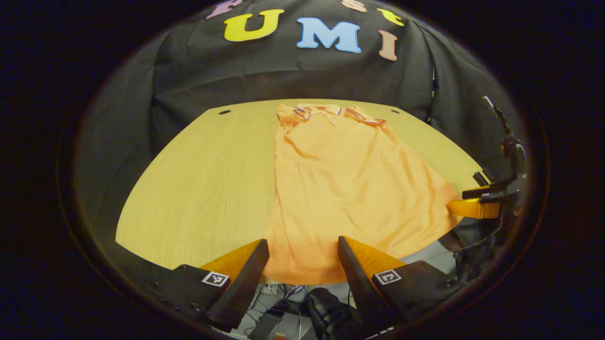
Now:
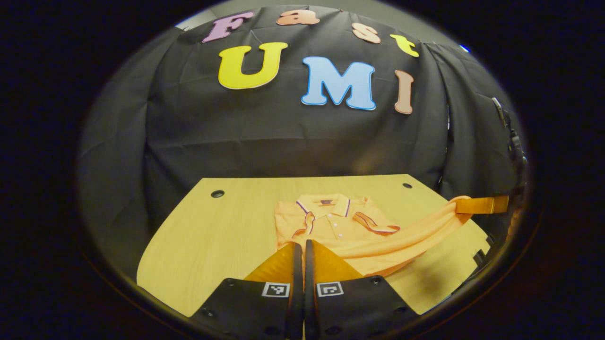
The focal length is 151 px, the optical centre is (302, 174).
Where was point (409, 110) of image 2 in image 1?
[394, 58]
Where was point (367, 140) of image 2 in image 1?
[356, 74]
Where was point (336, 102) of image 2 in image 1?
[326, 46]
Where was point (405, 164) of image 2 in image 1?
[393, 99]
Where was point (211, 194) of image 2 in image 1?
[219, 113]
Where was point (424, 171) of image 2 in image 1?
[412, 107]
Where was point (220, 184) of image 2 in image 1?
[226, 110]
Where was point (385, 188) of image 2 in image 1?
[373, 110]
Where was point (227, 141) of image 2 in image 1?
[232, 78]
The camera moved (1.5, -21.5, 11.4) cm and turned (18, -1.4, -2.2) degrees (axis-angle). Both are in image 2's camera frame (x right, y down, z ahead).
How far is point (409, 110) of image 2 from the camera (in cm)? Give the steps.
In image 1: (394, 58)
Lens distortion: too large to triangulate
Depth ≈ 64.8 cm
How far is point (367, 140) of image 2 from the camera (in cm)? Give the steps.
In image 1: (356, 74)
Lens distortion: too large to triangulate
Depth ≈ 72.1 cm
